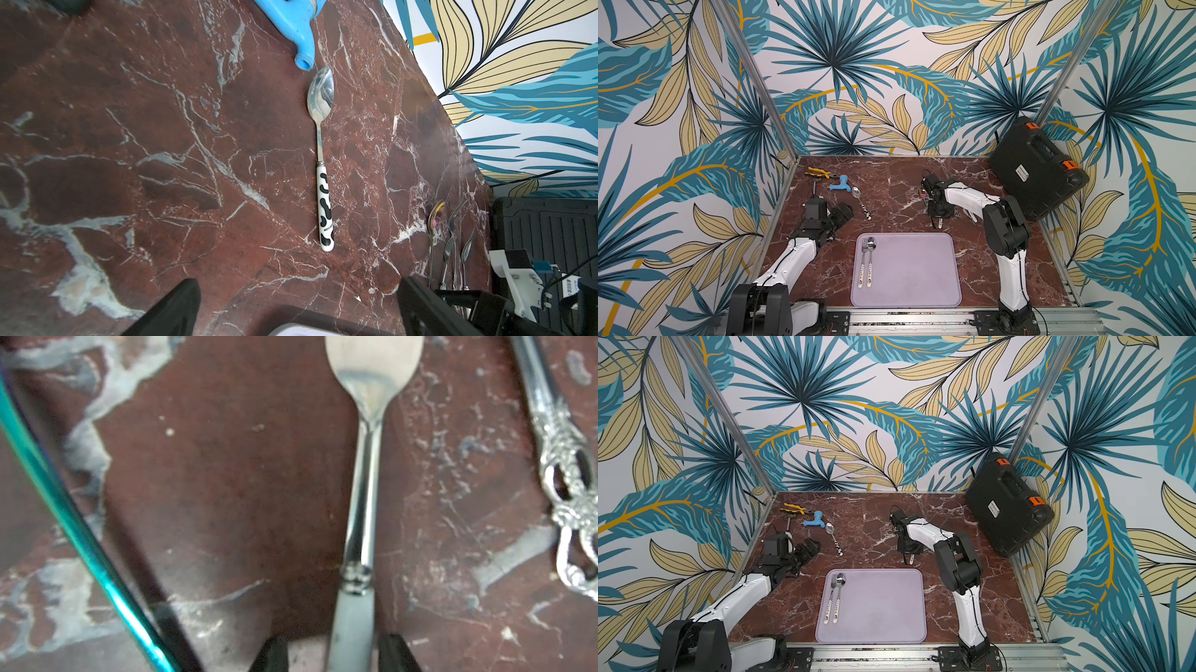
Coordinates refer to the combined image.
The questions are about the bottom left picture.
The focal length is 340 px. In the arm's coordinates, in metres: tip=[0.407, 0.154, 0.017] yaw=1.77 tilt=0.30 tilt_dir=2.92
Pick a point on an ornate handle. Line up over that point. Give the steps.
Ornate handle: pixel (577, 497)
Where the gripper would land: (335, 651)
Gap right in the image ≈ 0.068 m
Gap up in the image ≈ 0.041 m
Image right, in the arm's axes = (cos(yaw), sin(yaw)) = (cos(1.77), sin(1.77)) = (-0.198, 0.980)
Image up, in the arm's axes = (-sin(yaw), cos(yaw)) = (-0.980, -0.198)
Move = gap right × image right + gap up × image up = 0.068 × (-0.198, 0.980) + 0.041 × (-0.980, -0.198) = (-0.054, 0.059) m
New position = tip + move = (0.407, 0.154) + (-0.054, 0.059) = (0.353, 0.213) m
Length of the move = √((-0.054)² + 0.059²) = 0.080 m
Lined up already (within 0.02 m)? 0.080 ≥ 0.02, so no
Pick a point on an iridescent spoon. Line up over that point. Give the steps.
Iridescent spoon: pixel (32, 454)
Where the gripper would land: (335, 651)
Gap right in the image ≈ -0.066 m
Gap up in the image ≈ 0.055 m
Image right, in the arm's axes = (cos(yaw), sin(yaw)) = (cos(1.77), sin(1.77)) = (-0.198, 0.980)
Image up, in the arm's axes = (-sin(yaw), cos(yaw)) = (-0.980, -0.198)
Move = gap right × image right + gap up × image up = -0.066 × (-0.198, 0.980) + 0.055 × (-0.980, -0.198) = (-0.041, -0.076) m
New position = tip + move = (0.407, 0.154) + (-0.041, -0.076) = (0.366, 0.078) m
Length of the move = √((-0.041)² + (-0.076)²) = 0.086 m
Lined up already (within 0.02 m)? 0.086 ≥ 0.02, so no
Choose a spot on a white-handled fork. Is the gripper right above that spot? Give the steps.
White-handled fork: pixel (373, 336)
Where the gripper would land: (335, 651)
Gap right in the image ≈ 0.008 m
Gap up in the image ≈ 0.080 m
Image right, in the arm's axes = (cos(yaw), sin(yaw)) = (cos(1.77), sin(1.77)) = (-0.198, 0.980)
Image up, in the arm's axes = (-sin(yaw), cos(yaw)) = (-0.980, -0.198)
Move = gap right × image right + gap up × image up = 0.008 × (-0.198, 0.980) + 0.080 × (-0.980, -0.198) = (-0.080, -0.008) m
New position = tip + move = (0.407, 0.154) + (-0.080, -0.008) = (0.327, 0.146) m
Length of the move = √((-0.080)² + (-0.008)²) = 0.080 m
Lined up (within 0.02 m)? 0.080 ≥ 0.02, so no
